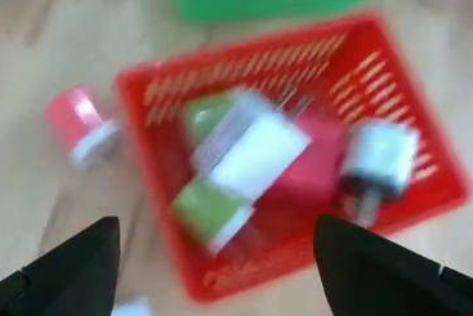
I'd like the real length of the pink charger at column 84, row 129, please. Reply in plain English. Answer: The longest visible dimension of the pink charger at column 84, row 129 is 1.6 inches.
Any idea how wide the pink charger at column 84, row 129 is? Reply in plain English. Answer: The pink charger at column 84, row 129 has a width of 1.1 inches.
